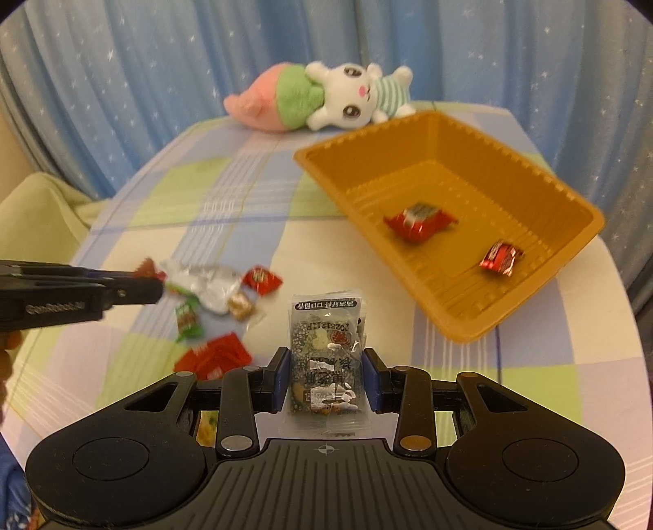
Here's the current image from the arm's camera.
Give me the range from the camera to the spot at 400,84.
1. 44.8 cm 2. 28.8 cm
1
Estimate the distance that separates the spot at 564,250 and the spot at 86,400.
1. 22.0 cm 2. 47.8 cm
2
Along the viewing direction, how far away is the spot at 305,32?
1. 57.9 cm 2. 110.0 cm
1
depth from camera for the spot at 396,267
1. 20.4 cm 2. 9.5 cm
1
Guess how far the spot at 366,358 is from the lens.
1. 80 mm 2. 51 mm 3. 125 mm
3
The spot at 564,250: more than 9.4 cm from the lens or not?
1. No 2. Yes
2
